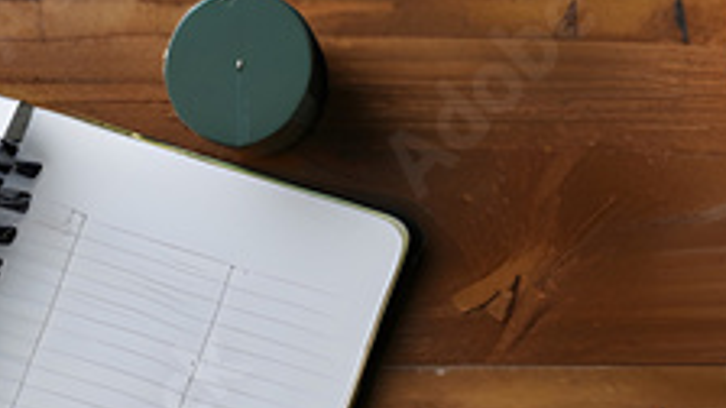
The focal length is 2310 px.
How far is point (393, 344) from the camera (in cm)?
106.9
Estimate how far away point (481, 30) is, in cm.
111.5
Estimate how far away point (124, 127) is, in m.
1.106
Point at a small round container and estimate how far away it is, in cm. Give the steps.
Pixel: (244, 72)
Edge pixels: (192, 8), (299, 137)
Span in pixels = sqrt((299 - 192)^2 + (137 - 8)^2) = 168 px
True span ≈ 7.7 cm
Depth = focal length * true span / span in pixels = 2310 * 7.7 / 168 = 105.9 cm
